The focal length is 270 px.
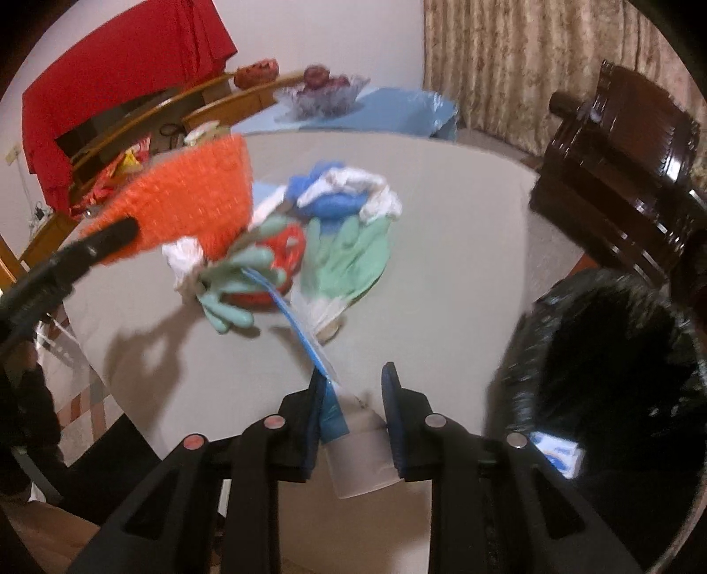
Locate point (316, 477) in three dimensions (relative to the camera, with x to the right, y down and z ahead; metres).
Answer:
(-0.025, 0.117, 0.152)

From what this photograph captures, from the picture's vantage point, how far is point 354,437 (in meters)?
0.087

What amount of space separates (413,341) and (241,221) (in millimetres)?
150

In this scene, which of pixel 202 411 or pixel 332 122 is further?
pixel 332 122

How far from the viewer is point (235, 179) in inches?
5.62

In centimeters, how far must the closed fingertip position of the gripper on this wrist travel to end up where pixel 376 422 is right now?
3.8

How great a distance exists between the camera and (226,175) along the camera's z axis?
0.141 meters

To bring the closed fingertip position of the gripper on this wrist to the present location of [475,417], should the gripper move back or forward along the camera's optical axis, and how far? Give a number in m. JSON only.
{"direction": "forward", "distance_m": 0.035}

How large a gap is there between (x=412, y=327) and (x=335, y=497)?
141 millimetres

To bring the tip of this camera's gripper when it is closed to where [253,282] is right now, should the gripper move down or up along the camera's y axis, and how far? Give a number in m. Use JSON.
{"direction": "up", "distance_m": 0.051}

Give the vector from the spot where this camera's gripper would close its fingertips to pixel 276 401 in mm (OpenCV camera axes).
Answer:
(-59, 38, 58)

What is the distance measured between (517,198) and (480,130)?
2105 mm

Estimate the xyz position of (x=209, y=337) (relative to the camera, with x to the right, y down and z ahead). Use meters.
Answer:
(-0.135, 0.034, 0.227)

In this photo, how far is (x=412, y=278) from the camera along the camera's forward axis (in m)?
0.243

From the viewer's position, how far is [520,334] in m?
0.179

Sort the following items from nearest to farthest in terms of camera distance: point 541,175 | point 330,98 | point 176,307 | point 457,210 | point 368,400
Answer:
1. point 368,400
2. point 176,307
3. point 457,210
4. point 330,98
5. point 541,175

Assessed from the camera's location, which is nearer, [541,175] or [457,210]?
[457,210]

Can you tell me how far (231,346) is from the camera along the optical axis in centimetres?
21.9

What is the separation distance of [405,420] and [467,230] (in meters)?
0.253

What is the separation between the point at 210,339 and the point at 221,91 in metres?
1.598

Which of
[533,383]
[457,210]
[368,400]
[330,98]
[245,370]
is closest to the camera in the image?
[533,383]

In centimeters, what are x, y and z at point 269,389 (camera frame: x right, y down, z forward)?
(-6.5, 6.8, 19.3)

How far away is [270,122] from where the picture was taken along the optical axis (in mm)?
643

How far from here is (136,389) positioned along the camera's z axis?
0.197m

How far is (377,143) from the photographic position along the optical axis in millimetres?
438

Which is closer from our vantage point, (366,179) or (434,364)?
(434,364)

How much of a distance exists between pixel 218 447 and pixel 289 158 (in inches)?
19.07
